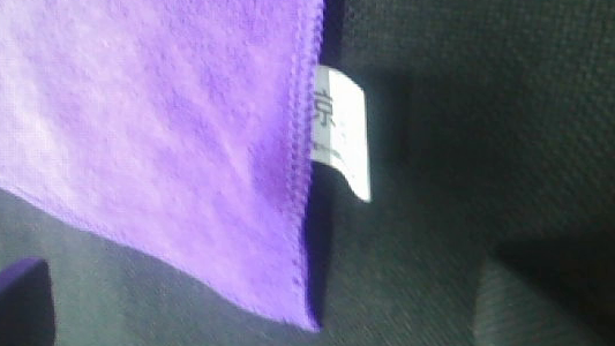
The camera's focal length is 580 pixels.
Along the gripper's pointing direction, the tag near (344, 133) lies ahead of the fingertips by 2.3 centimeters.
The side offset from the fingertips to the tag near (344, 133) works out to 1.9 centimeters right.
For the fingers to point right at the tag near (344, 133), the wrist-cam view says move up.
